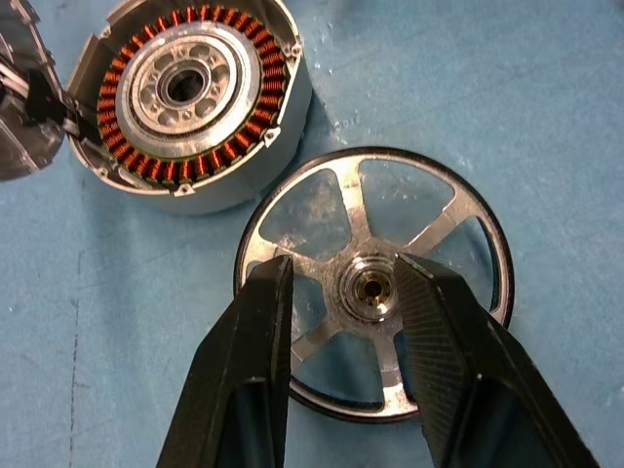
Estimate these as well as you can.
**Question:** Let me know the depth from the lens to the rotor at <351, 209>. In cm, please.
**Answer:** The depth is 15.5 cm.

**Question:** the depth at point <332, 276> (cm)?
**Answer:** 14.3 cm or so.

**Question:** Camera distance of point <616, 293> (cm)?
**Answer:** Depth: 12.6 cm.

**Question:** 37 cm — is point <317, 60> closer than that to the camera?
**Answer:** Yep.

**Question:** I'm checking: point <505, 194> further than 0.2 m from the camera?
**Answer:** Nope.

